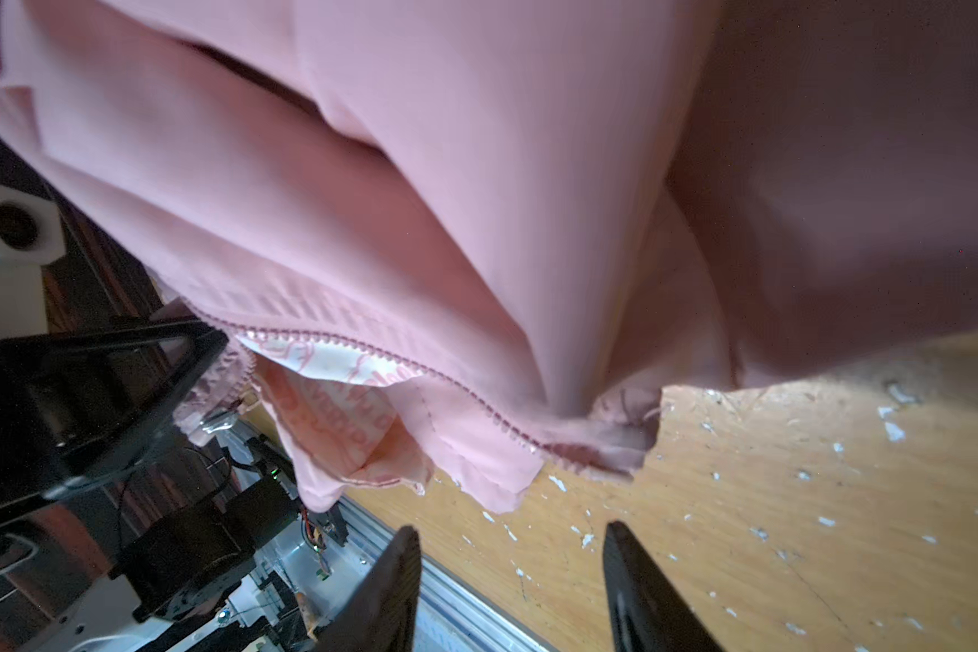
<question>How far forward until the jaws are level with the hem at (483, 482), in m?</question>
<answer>0.062</answer>
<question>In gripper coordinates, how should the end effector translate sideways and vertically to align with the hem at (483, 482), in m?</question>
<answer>left: 0.009, down: 0.046</answer>
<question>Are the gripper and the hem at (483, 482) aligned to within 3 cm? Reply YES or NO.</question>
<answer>NO</answer>
